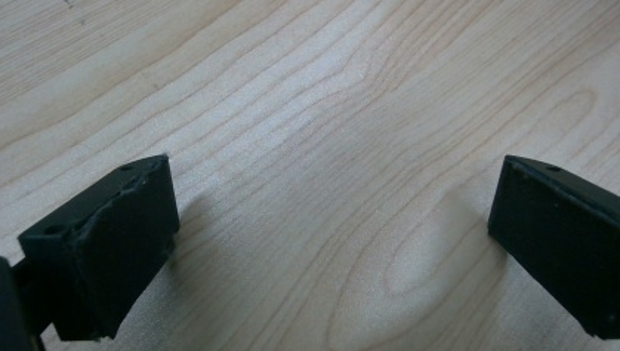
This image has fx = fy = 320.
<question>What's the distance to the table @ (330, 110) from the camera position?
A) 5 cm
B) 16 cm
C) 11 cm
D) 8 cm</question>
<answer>C)</answer>
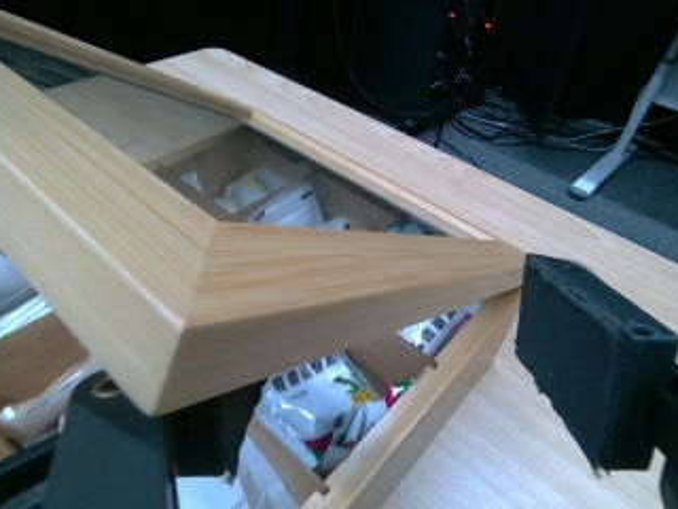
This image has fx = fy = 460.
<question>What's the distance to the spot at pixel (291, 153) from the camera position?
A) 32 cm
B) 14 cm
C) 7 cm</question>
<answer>A)</answer>
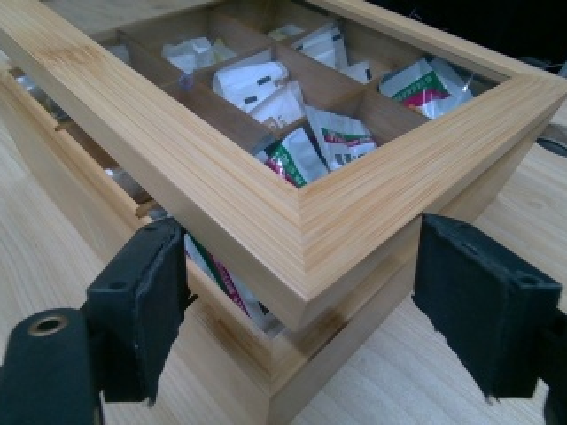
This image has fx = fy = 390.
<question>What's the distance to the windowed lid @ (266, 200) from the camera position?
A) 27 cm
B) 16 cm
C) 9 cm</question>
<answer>C)</answer>
